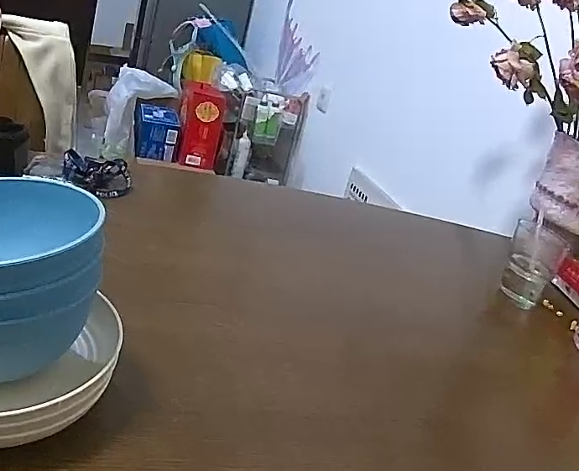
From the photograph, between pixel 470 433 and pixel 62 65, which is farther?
pixel 62 65

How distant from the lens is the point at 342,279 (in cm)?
75.1

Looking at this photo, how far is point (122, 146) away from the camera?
2555 mm

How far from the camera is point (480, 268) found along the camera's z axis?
96.4 centimetres

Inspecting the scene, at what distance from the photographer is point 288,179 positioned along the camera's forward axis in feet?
8.43

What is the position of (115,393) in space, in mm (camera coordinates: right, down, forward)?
(-127, 116, 440)

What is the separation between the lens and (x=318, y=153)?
232.2cm

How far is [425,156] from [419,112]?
137 mm

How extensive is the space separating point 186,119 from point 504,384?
1.82 meters

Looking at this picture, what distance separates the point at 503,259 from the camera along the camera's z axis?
104.5 centimetres

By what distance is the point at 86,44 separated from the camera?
475.4 centimetres

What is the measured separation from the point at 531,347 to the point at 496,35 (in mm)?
929

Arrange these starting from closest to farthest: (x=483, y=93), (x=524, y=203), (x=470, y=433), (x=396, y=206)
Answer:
(x=470, y=433) < (x=524, y=203) < (x=483, y=93) < (x=396, y=206)

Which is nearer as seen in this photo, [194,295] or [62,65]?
[194,295]

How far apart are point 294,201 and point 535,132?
2.054ft

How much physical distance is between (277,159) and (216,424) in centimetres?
215.3

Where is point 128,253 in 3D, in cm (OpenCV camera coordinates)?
(-17.0, 1.8, 65.2)

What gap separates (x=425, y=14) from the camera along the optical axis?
172.7 centimetres

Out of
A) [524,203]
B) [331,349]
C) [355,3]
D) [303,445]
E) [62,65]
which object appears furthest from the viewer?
[355,3]

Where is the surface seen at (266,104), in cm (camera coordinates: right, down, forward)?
(-7.3, -49.1, 233.3)

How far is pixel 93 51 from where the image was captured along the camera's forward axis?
477.7cm

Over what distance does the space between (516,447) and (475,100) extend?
3.632 ft
